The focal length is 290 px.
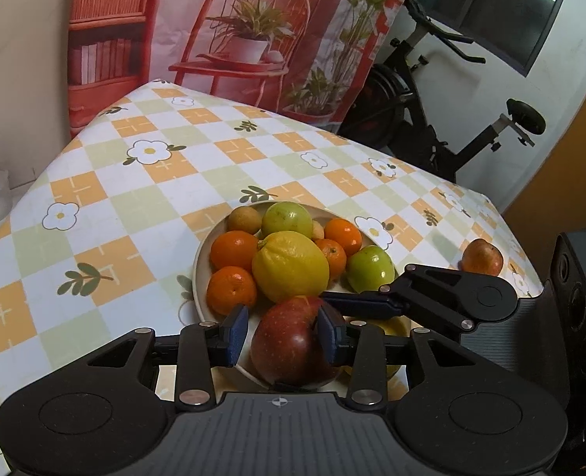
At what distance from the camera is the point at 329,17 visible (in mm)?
840

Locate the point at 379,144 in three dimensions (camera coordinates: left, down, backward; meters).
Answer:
(-0.452, -0.487, -1.437)

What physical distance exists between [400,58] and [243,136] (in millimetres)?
1214

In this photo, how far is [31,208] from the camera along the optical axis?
0.203 metres

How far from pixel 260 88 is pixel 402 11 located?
92.5cm

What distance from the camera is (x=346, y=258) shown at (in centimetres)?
26.8

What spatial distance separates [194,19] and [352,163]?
575 millimetres

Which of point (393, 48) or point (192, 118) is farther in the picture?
point (393, 48)

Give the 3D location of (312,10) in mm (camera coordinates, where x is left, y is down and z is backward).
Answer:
(-77, -773, -775)

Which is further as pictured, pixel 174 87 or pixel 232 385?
pixel 174 87

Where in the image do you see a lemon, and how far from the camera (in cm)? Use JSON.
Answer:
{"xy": [290, 265], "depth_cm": 19.7}

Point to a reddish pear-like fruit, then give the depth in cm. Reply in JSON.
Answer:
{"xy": [482, 258], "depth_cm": 34.4}

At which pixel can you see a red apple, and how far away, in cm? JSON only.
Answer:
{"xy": [286, 346], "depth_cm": 13.7}

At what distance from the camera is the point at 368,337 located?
9.2 cm

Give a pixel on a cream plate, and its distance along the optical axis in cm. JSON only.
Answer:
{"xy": [198, 267], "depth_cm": 21.0}

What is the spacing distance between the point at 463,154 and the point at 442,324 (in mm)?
1277

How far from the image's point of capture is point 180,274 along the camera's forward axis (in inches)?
9.02

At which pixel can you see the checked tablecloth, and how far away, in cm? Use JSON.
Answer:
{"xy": [138, 197], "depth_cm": 26.6}

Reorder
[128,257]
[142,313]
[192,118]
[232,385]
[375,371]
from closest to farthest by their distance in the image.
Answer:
1. [375,371]
2. [232,385]
3. [142,313]
4. [128,257]
5. [192,118]

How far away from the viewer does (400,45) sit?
1142 millimetres

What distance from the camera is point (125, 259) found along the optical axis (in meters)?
0.216

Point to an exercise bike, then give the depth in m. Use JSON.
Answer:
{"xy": [418, 142], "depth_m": 1.284}

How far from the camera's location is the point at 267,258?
0.198 metres
